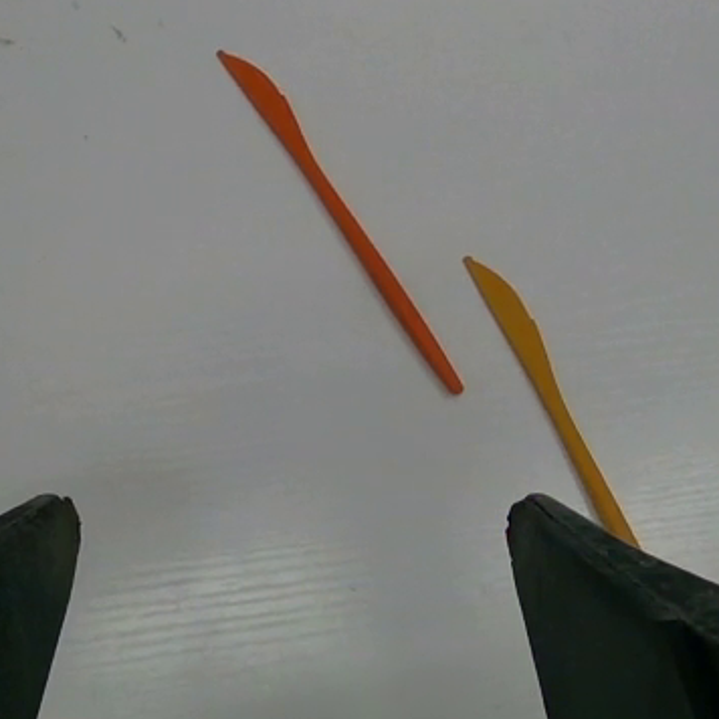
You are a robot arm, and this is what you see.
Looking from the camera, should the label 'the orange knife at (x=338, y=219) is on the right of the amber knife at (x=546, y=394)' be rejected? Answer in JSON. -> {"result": "yes"}
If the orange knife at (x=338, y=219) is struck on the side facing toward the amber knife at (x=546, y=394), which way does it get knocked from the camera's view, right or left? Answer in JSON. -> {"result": "left"}
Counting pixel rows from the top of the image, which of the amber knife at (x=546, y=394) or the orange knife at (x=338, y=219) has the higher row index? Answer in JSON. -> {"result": "the amber knife"}
